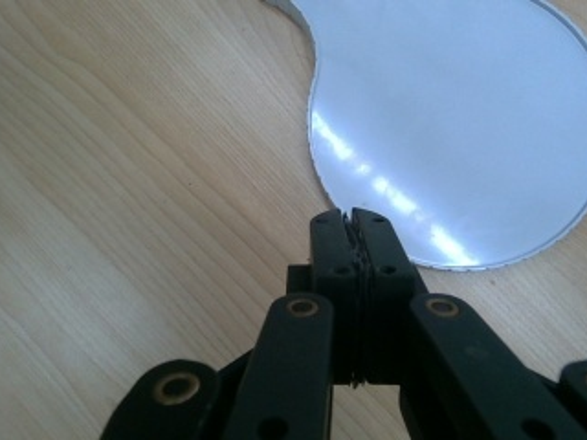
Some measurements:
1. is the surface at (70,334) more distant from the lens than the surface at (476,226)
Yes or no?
yes
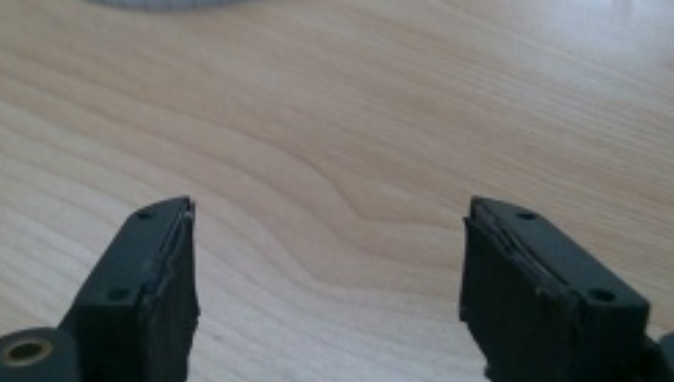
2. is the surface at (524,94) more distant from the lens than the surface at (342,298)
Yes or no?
yes
